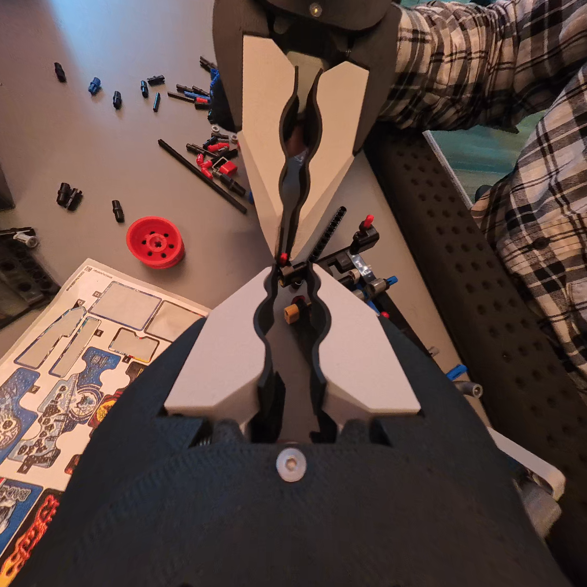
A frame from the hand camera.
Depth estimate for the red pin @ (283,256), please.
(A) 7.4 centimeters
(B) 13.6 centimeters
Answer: (B) 13.6 centimeters
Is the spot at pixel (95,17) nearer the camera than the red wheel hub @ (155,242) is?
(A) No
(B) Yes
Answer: (A) No
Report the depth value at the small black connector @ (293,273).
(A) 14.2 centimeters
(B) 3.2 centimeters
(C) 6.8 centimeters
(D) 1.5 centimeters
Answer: (A) 14.2 centimeters
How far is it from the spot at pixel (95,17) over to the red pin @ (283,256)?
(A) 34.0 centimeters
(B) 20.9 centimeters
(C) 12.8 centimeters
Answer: (A) 34.0 centimeters
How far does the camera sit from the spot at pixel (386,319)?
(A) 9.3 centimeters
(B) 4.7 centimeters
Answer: (A) 9.3 centimeters
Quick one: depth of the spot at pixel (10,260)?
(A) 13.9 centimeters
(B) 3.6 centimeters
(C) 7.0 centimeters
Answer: (A) 13.9 centimeters
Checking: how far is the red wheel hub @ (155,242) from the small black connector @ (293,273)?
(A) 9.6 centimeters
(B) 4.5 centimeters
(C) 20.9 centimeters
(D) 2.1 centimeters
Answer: (A) 9.6 centimeters
